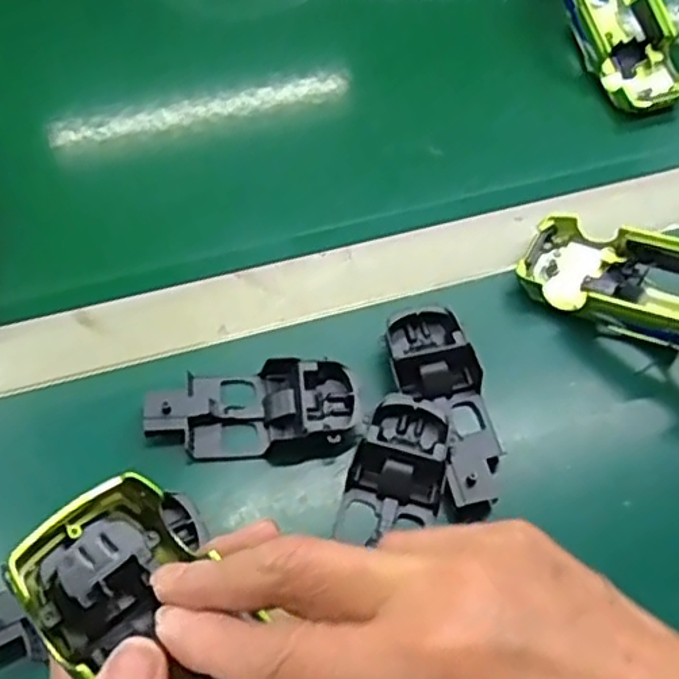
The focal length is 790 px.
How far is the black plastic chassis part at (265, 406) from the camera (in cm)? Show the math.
Edge pixels: (143, 409), (360, 409)
Actual span ≈ 10.4 cm
Span in pixels = 360 - 143 = 217 px
Distance = focal length × actual span / span in pixels = 790 × 10.4 / 217 = 37.9 cm
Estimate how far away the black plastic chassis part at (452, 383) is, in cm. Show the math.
Edge pixels: (403, 313), (485, 518)
Actual span ≈ 10.7 cm
Span in pixels = √((485 - 403)² + (518 - 313)²) = 221 px
Distance = focal length × actual span / span in pixels = 790 × 10.7 / 221 = 38.2 cm
